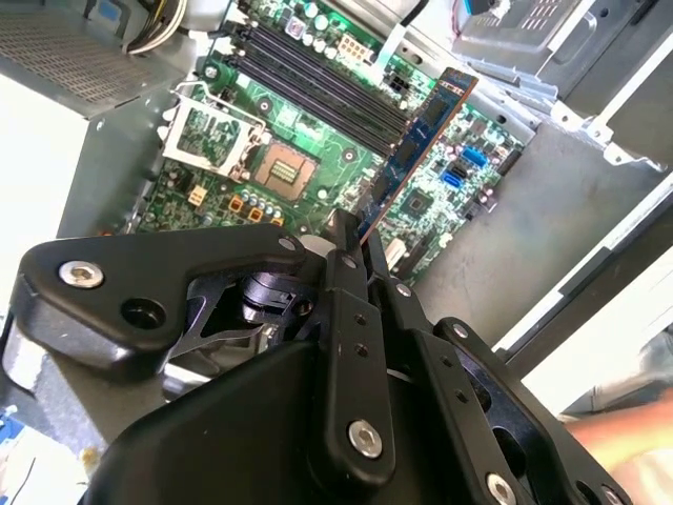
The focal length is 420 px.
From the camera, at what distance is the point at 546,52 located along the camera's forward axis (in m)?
0.183

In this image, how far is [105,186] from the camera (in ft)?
0.805

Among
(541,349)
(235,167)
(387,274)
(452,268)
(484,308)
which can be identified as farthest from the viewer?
(452,268)

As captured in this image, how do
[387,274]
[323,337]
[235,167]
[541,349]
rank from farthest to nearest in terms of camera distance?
[235,167] > [541,349] > [387,274] > [323,337]

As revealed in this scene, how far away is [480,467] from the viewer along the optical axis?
0.065 m

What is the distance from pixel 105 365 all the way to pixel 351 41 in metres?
0.275

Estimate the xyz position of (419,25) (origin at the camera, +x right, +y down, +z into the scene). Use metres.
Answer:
(0.061, -0.165, 0.302)

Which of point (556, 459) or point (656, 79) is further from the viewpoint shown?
point (656, 79)

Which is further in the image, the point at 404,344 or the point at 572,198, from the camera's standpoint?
the point at 572,198

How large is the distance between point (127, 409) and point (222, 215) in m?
0.302

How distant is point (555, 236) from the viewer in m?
0.268

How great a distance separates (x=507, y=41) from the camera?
223 mm

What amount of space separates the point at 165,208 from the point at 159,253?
288mm

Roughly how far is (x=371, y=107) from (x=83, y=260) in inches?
10.71

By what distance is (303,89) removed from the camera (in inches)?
11.90

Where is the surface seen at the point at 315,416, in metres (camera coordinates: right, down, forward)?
(-0.003, 0.027, 0.067)

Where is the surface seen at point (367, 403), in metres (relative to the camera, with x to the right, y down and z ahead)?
(0.005, 0.026, 0.070)

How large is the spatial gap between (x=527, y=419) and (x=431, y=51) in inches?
11.37

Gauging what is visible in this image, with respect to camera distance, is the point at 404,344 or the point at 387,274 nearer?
the point at 404,344

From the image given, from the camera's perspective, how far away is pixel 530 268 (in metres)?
0.276

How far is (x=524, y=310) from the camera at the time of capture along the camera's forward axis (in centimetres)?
26.6

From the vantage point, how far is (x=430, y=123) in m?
0.142

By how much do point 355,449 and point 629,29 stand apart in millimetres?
363
